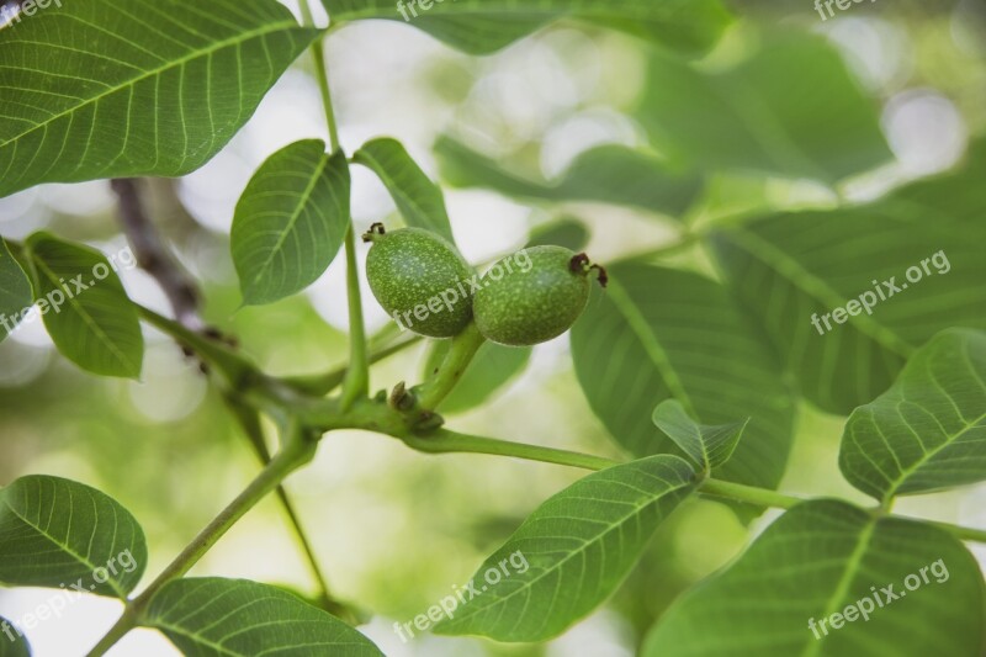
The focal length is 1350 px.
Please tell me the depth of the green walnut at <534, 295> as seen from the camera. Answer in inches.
9.2 inches.
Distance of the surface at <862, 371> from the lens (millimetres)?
300 millimetres.
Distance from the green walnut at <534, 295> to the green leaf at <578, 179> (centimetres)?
14.6 centimetres.
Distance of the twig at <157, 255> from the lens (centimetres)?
35.6 centimetres.
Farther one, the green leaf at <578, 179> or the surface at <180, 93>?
The green leaf at <578, 179>.
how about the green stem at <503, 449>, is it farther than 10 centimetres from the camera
Yes.
